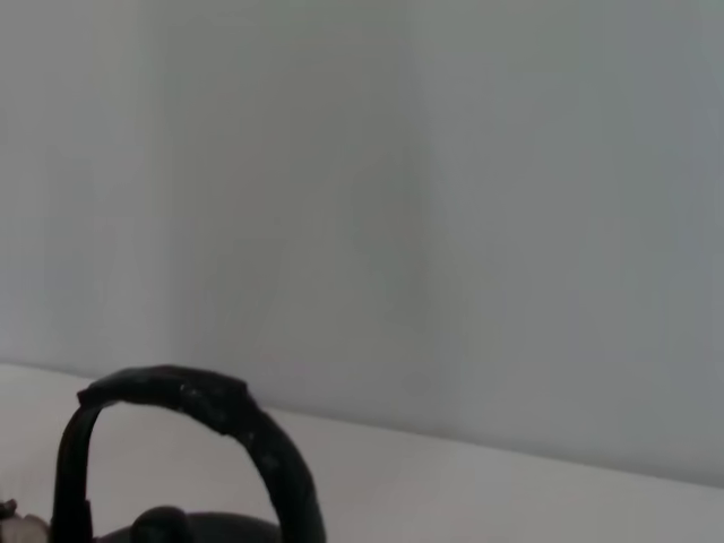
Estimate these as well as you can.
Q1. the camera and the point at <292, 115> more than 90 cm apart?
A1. No.

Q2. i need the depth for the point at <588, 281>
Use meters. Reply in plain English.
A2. Along the camera's viewing axis, the point at <588, 281> is 0.473 m out.

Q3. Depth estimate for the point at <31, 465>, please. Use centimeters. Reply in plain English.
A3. Seen from the camera, the point at <31, 465> lies at a depth of 53.0 cm.

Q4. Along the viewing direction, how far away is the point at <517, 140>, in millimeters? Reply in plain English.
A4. Relative to the camera, the point at <517, 140> sits at a depth of 469 mm.

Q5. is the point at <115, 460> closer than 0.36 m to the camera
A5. No.

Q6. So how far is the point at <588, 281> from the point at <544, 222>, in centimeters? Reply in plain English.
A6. The point at <588, 281> and the point at <544, 222> sit about 5.0 cm from each other.

